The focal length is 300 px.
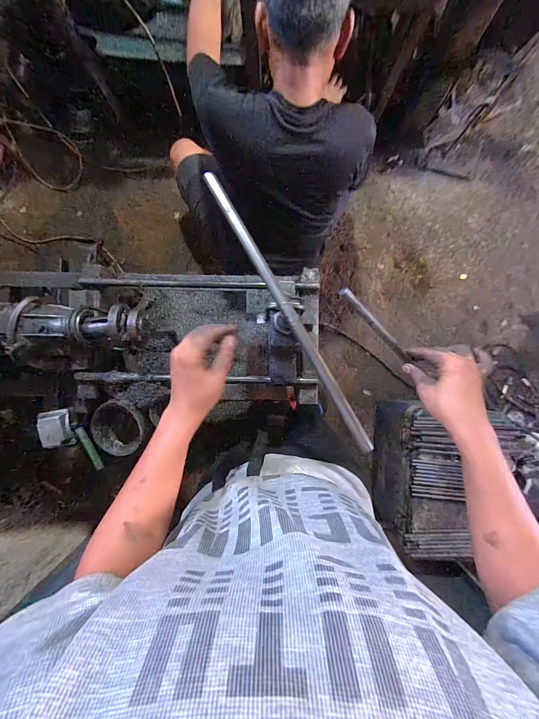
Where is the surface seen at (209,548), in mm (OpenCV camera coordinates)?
(-63, 198, 319)

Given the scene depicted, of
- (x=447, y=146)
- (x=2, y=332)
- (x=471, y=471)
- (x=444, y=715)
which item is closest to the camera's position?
(x=444, y=715)

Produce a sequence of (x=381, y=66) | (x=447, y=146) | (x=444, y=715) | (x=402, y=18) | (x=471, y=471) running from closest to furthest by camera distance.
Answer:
(x=444, y=715), (x=471, y=471), (x=402, y=18), (x=381, y=66), (x=447, y=146)

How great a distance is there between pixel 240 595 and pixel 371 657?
100mm

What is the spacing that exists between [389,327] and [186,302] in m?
0.90

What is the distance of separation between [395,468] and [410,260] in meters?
0.93

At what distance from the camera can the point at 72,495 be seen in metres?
1.39

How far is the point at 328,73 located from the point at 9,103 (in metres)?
1.41

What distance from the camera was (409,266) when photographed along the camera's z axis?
1.40 meters

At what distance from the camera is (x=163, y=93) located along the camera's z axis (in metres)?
1.18

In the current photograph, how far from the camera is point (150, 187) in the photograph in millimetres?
1315

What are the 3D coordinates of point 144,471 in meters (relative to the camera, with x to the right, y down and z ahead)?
(-0.150, 0.135, 0.365)

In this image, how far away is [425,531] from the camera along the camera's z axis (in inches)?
37.61

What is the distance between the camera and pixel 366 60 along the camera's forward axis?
1186mm

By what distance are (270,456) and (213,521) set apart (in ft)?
0.65

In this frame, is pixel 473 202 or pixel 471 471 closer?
pixel 471 471

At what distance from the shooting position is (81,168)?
4.235ft

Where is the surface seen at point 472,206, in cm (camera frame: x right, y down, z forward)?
(94.8, -71.3, 141.7)

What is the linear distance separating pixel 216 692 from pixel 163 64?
4.995ft

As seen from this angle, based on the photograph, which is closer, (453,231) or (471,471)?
(471,471)

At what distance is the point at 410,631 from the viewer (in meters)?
0.22

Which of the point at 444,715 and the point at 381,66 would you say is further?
the point at 381,66

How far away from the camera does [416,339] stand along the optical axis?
4.548 feet
